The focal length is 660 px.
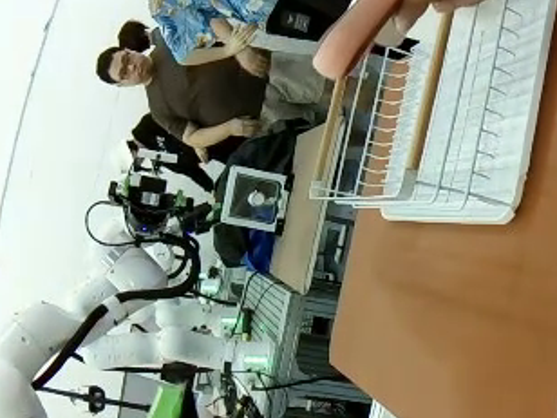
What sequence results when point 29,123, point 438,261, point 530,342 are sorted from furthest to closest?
point 29,123 → point 438,261 → point 530,342

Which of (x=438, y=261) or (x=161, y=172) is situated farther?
(x=161, y=172)

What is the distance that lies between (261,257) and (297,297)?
70.3 centimetres

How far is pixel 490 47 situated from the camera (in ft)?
2.76

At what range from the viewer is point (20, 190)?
489.6 cm

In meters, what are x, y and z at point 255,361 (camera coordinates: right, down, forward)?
(-0.084, 0.512, 2.182)

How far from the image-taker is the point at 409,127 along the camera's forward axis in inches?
40.84

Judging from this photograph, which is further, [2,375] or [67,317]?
[67,317]

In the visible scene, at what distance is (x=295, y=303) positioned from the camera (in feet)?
7.11

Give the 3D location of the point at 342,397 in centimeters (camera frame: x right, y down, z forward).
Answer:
(20.8, 64.0, 215.7)

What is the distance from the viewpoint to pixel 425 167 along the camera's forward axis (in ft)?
3.20

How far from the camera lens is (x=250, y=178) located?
271.2 cm

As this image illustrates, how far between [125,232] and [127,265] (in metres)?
0.07

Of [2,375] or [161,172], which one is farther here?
[161,172]

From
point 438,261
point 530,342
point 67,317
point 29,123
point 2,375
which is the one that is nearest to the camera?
point 530,342

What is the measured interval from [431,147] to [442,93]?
0.09 metres

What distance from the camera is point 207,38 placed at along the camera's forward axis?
2575mm

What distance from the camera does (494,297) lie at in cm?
70.4

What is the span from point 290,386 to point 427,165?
133.2cm

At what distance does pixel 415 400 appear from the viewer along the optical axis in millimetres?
834

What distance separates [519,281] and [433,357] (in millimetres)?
203

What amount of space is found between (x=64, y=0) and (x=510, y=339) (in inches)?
195.80

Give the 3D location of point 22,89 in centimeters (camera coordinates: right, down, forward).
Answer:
(-203.6, -93.2, 485.1)
